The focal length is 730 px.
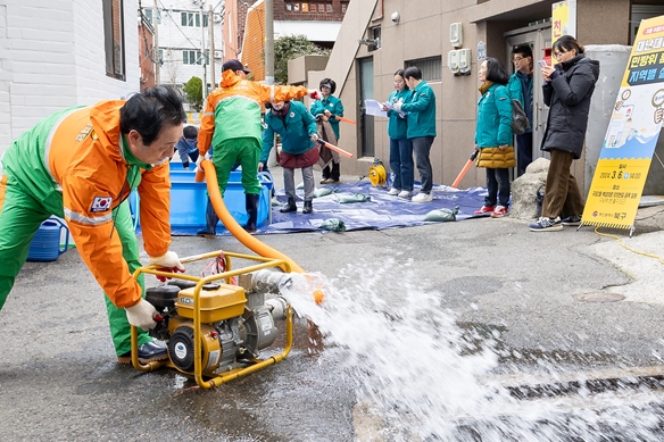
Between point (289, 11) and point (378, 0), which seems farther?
point (289, 11)

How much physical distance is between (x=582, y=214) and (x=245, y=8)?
30014mm

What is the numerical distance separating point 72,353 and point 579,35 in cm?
712

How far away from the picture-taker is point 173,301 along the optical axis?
381 cm

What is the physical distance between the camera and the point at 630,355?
3997 millimetres

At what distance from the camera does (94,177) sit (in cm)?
324

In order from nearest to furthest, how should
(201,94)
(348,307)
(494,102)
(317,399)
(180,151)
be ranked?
1. (317,399)
2. (348,307)
3. (494,102)
4. (180,151)
5. (201,94)

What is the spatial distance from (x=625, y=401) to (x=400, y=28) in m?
11.9

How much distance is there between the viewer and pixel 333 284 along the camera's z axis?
5796 millimetres

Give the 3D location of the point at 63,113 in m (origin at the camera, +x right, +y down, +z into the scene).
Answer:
(-1.37, -0.55, 3.69)

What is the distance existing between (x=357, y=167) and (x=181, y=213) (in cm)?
862

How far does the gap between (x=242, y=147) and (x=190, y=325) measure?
4.28 m

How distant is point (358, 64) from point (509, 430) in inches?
572

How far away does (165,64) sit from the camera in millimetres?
60334

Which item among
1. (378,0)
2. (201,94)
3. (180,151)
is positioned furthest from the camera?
(201,94)

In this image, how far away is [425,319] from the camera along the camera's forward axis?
483 centimetres

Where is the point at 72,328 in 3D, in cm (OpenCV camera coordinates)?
(-174, 72, 489)

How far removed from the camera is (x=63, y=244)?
7807mm

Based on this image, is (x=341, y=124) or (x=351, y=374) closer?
(x=351, y=374)

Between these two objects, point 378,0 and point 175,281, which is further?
point 378,0

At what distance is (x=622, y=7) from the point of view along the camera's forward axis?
29.5 ft

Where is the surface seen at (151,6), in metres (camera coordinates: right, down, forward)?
(-14.84, -17.70, 59.59)

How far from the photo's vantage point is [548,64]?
771 centimetres
